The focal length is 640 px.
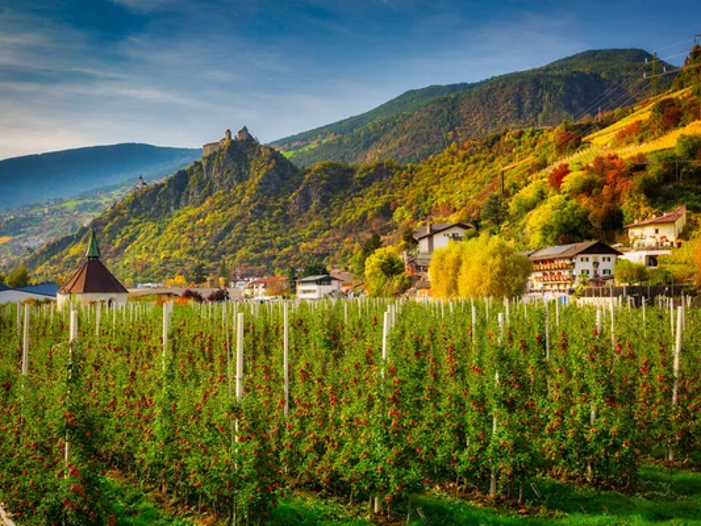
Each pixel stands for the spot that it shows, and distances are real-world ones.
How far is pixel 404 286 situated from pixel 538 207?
19586 mm

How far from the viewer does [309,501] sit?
10028 mm

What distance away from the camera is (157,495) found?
10777 mm

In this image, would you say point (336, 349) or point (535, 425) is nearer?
point (535, 425)

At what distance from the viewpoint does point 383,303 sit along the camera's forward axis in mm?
33006

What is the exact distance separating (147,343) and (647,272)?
41.0m

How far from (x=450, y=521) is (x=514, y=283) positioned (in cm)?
3125

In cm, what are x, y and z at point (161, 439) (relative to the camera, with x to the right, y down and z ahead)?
(-300, 280, 1019)

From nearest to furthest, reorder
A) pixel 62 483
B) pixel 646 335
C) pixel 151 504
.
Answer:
pixel 62 483, pixel 151 504, pixel 646 335

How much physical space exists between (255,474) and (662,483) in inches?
271

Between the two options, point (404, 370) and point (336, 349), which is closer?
point (404, 370)

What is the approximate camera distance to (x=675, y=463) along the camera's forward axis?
39.6 feet

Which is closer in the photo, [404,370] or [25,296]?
[404,370]

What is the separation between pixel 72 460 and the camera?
27.9ft

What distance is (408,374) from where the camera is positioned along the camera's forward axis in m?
10.0

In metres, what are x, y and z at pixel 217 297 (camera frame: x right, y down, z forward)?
(-16.46, 4.33, 79.74)

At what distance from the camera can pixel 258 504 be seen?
851cm

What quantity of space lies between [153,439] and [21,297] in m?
76.5

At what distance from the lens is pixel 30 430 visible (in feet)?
32.0

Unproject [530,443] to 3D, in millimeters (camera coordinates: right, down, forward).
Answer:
(2808, 2818, 9928)

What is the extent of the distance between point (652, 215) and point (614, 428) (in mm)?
59515

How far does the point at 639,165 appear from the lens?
70943 mm

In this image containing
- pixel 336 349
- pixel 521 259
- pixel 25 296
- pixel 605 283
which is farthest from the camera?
pixel 25 296
